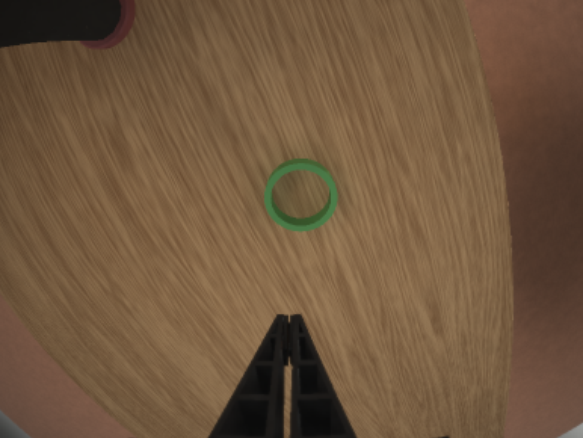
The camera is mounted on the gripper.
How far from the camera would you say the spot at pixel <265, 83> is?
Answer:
39 cm.
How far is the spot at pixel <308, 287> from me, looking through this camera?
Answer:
51 cm.
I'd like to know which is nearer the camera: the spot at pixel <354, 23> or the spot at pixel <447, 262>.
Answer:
The spot at pixel <354, 23>.
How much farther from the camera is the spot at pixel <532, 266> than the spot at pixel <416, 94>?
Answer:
117 cm.
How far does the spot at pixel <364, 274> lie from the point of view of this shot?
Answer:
50 cm.
